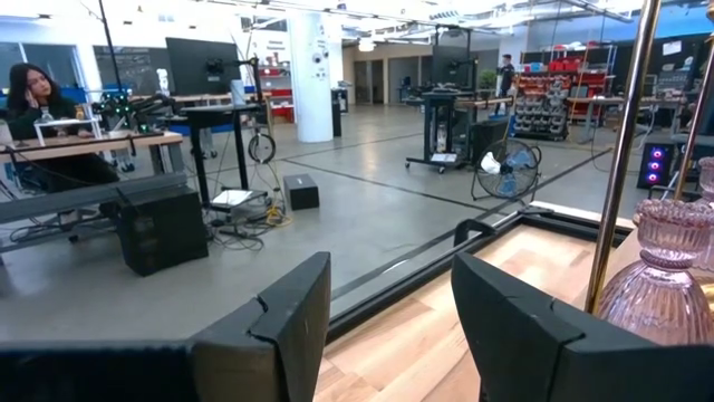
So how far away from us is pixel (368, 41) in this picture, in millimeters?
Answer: about 5364 millimeters
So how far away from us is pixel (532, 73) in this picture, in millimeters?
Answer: about 4833 millimeters
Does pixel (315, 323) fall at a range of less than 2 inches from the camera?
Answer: no
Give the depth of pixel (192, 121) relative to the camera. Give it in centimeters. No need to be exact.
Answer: about 287 centimeters
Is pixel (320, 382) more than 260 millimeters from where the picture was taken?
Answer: yes
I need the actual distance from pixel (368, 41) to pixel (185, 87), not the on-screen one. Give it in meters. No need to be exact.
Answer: about 3.42 meters
